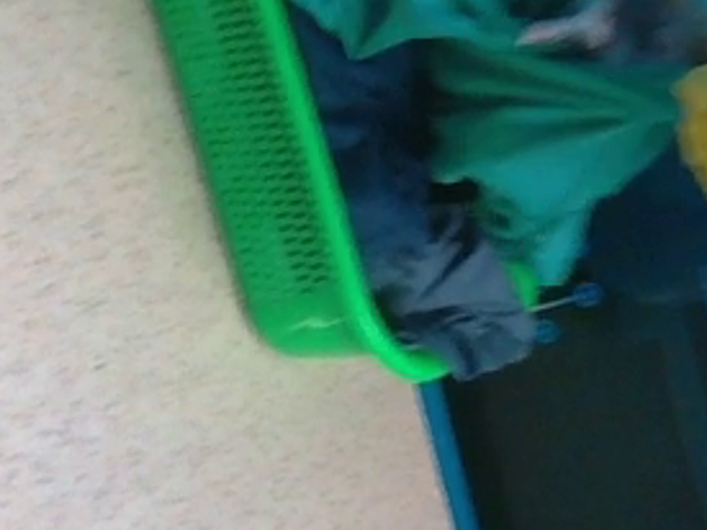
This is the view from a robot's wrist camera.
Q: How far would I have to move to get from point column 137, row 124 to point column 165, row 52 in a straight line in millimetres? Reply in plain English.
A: Around 63 mm.
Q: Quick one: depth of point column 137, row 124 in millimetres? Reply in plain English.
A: Maybe 561 mm.
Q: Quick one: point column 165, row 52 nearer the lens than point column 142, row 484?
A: nope
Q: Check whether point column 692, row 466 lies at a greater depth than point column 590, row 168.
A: yep
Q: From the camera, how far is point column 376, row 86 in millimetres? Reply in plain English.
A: It's roughly 575 mm from the lens.
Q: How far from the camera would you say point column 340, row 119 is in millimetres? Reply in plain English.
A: 554 mm, roughly.
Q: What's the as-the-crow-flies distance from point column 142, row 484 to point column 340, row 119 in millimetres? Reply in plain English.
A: Best guess: 221 mm.
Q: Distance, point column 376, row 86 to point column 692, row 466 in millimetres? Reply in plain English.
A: My estimate is 350 mm.
